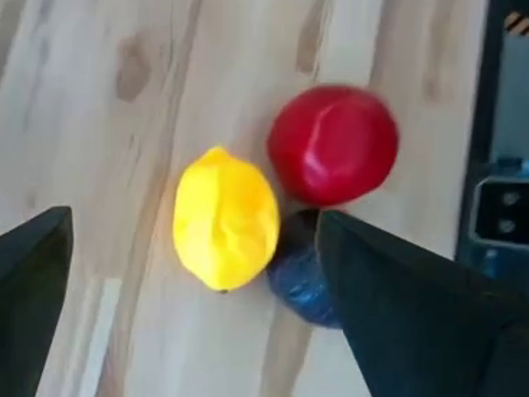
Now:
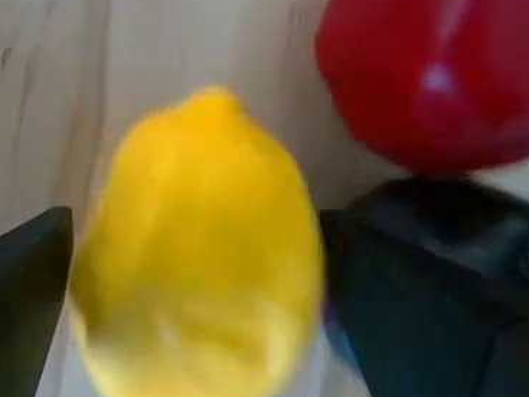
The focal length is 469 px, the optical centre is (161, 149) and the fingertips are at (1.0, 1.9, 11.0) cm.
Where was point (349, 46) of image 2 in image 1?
[278, 144]
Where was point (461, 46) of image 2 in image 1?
[318, 146]
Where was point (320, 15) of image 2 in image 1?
[268, 132]
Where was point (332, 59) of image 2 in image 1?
[272, 149]
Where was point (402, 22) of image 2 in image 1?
[297, 136]
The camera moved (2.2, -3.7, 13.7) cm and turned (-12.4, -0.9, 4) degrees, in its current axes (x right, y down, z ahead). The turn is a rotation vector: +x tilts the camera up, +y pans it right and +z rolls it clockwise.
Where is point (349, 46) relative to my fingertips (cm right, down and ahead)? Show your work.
Match in image 1: (278, 144)
Lens distortion: small
Corrected for the turn = (278, 144) rotated by (12.4, 0.9, -4) degrees = (285, 32)
Parallax in x = 285 − 349 = -64 px
Pixels from centre = 285 − 161 = 124 px
Depth = (focal length × move right − pixels from centre × move ahead) / parallax = (469 × 2.2 − 124 × 13.7) / (-64) = (1031.8 − 1698.8) / (-64) = -667 / (-64) = 10.4 cm
Right of the camera = (x − centre x) × depth / focal length = (349 − 161) × 10.4 / 469 = 4.2 cm
Down from the camera = (y − centre y) × depth / focal length = (46 − 149) × 10.4 / 469 = -2.3 cm
From the fingertips = (right, down, depth) − fingertips = (4.2, -2.3, 10.4) − (1.0, 1.9, 11.0) = (3.2, -4.2, -0.6) cm
Between the fingers? no
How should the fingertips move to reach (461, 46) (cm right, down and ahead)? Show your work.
Match in image 1: (318, 146)
Lens distortion: small
Corrected for the turn = (318, 146) rotated by (12.4, 0.9, -4) degrees = (327, 31)
Parallax in x = 327 − 461 = -134 px
Pixels from centre = 327 − 161 = 166 px
Depth = (focal length × move right − pixels from centre × move ahead) / parallax = (469 × 2.2 − 166 × 13.7) / (-134) = (1031.8 − 2274.2) / (-134) = -1242.4 / (-134) = 9.3 cm
Right of the camera = (x − centre x) × depth / focal length = (461 − 161) × 9.3 / 469 = 5.9 cm
Down from the camera = (y − centre y) × depth / focal length = (46 − 149) × 9.3 / 469 = -2.0 cm
From the fingertips = (right, down, depth) − fingertips = (5.9, -2.0, 9.3) − (1.0, 1.9, 11.0) = (4.9, -3.9, -1.7) cm
Between the fingers? no
